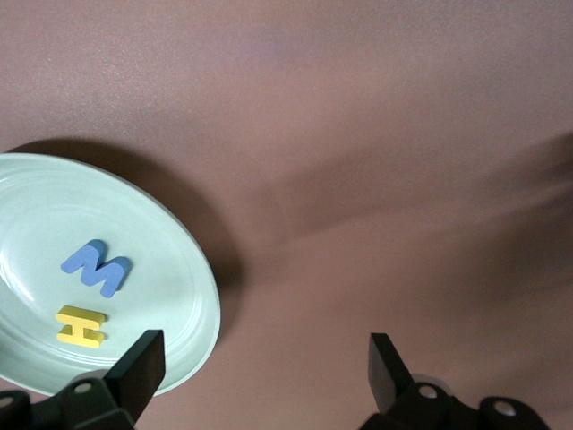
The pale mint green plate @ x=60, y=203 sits 16.3 cm from the gripper's fingertips.
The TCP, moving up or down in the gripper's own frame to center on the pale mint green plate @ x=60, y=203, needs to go 6.7 cm up.
